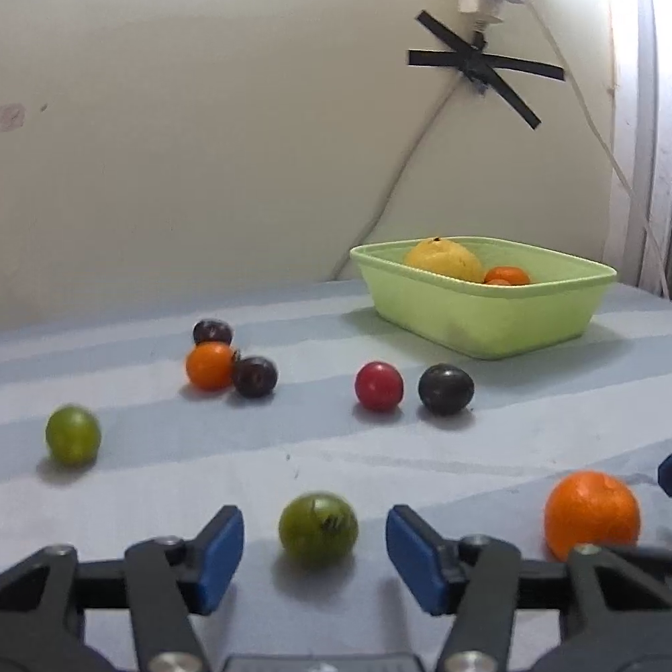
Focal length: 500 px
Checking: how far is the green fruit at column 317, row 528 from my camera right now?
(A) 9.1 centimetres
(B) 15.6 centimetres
B
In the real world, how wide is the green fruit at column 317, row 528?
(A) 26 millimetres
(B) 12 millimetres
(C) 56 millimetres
A
